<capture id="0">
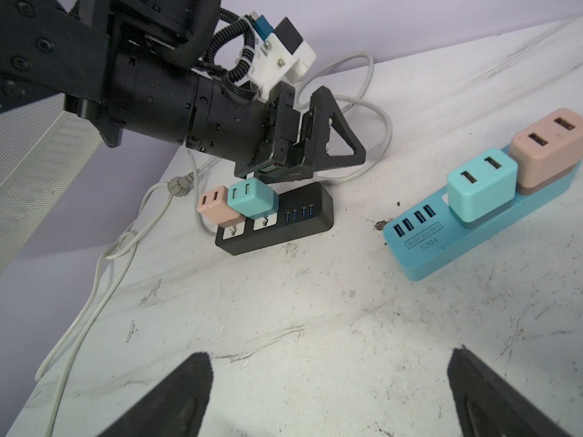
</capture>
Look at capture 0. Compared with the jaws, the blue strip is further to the right in the image.
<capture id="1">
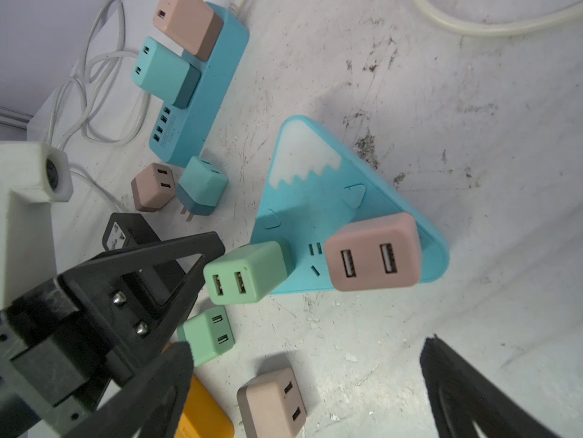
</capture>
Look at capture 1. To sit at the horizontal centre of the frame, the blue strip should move right.
